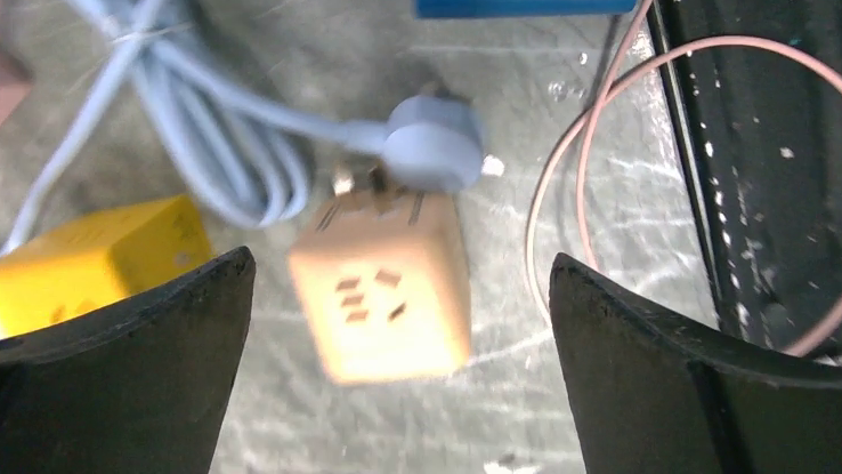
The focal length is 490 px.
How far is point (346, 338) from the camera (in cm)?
17.4
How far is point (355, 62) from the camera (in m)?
0.196
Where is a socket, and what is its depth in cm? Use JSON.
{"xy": [378, 262], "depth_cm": 16.1}
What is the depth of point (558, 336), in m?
0.138
